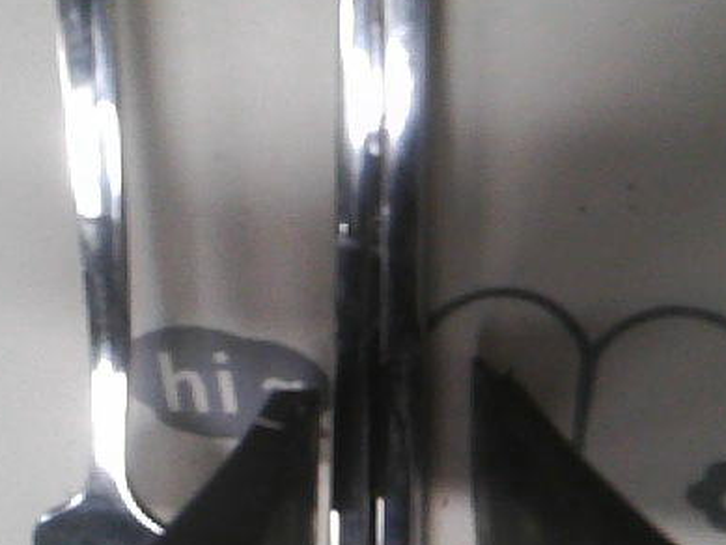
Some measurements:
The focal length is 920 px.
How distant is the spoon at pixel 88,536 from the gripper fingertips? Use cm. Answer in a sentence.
It's 5.0 cm.

